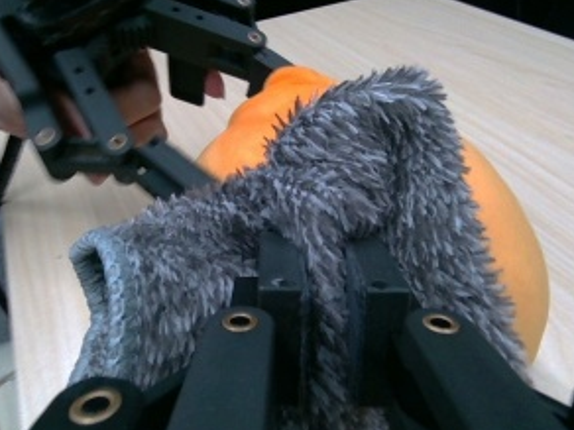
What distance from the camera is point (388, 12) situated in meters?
0.587

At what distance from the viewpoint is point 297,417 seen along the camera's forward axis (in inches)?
3.14

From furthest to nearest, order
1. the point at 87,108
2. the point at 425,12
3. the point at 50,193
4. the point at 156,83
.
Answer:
1. the point at 425,12
2. the point at 50,193
3. the point at 156,83
4. the point at 87,108

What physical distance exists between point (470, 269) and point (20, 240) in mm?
286

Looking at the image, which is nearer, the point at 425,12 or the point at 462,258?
the point at 462,258

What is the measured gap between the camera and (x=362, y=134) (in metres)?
0.095

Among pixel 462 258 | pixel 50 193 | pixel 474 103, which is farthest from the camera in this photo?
pixel 474 103

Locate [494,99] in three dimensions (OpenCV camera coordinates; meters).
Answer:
(0.192, -0.107, 0.402)

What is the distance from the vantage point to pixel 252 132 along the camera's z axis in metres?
0.120

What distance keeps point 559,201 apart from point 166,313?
298mm

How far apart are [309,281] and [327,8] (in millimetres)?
610

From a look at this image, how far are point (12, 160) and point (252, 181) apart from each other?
260mm

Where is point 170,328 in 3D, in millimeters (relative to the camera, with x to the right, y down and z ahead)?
(-23, 23, 84)

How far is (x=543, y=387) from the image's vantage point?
7.88 inches

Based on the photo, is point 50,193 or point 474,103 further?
point 474,103

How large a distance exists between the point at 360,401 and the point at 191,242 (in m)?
0.047

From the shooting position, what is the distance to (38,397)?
7.86 inches

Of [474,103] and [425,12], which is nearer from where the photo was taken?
[474,103]

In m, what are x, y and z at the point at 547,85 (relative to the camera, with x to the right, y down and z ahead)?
(0.250, -0.125, 0.419)

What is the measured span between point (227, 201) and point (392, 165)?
3.8cm

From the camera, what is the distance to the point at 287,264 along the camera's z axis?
0.080 m

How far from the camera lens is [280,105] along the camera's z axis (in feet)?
0.408

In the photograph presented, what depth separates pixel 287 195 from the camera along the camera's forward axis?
0.091m
